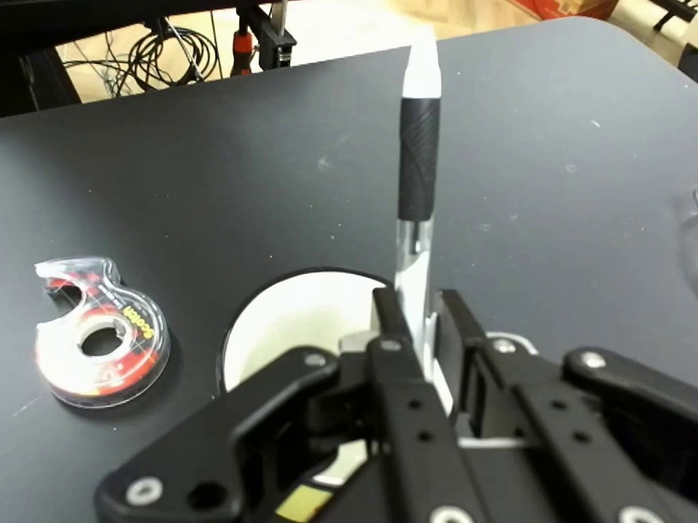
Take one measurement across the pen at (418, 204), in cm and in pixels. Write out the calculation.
Physical size ≈ 1.1 cm
Edges: (398, 204), (433, 205)
Apparent size = √((433 - 398)² + (205 - 204)²) = 35 px
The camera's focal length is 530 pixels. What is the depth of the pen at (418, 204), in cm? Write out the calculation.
Distance = focal length × physical size / apparent size = 530 × 1.1 / 35 = 16.7 cm
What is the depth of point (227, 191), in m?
0.372
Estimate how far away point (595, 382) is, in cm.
11.4
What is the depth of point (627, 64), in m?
0.557
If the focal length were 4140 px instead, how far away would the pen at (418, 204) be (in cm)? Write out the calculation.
Distance = focal length × physical size / apparent size = 4140 × 1.1 / 35 = 130.1 cm
